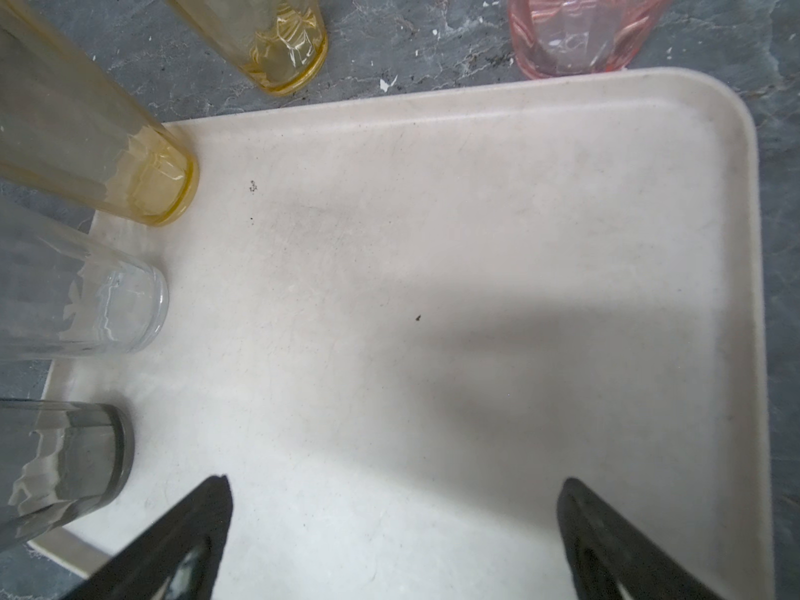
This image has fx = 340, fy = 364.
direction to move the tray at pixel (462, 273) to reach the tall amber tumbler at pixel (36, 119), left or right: left
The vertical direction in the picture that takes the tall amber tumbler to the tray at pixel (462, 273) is down.
